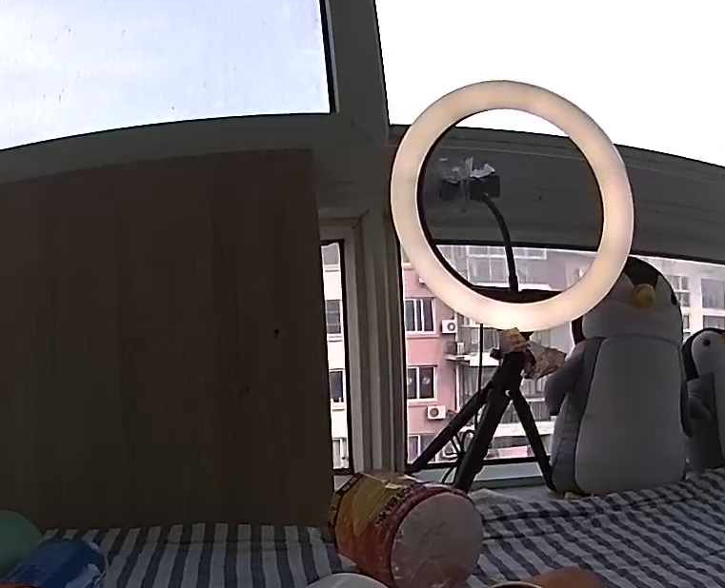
> i need the depth for point (124,566)
412 mm.
> Point to the tripod, then give the depth in mm.
(508,373), 611 mm
> In three-dimensional space, how far apart are point (523,144) and the printed noodle cup at pixel (409,536)?
492 mm.
> what depth is point (629,94) at
785 mm.
